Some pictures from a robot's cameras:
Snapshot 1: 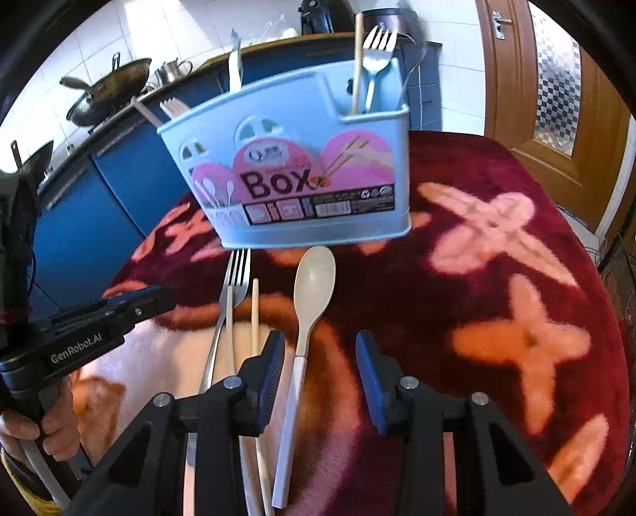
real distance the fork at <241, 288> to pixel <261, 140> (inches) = 4
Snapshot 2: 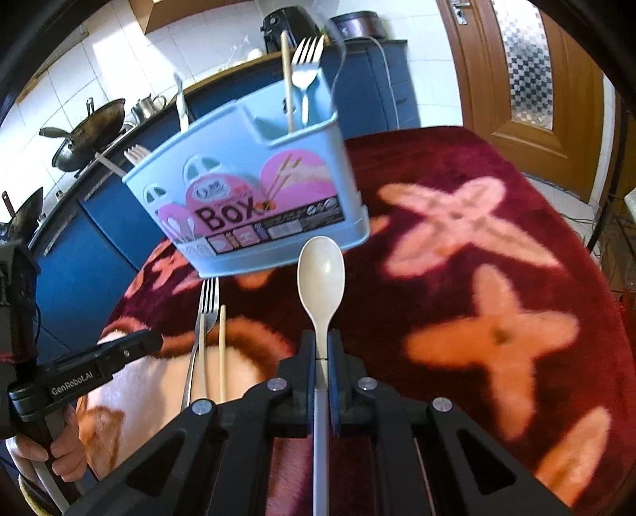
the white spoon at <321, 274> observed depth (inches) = 6
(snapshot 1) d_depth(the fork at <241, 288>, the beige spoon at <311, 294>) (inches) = 1
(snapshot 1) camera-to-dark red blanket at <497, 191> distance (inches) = 8
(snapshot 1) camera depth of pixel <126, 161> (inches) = 16
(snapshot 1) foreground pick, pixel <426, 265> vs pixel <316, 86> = pixel <316, 86>
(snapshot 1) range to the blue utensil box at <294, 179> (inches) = 6
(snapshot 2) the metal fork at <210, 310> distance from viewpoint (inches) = 8
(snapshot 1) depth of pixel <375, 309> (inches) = 6
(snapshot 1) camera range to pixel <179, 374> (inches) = 6
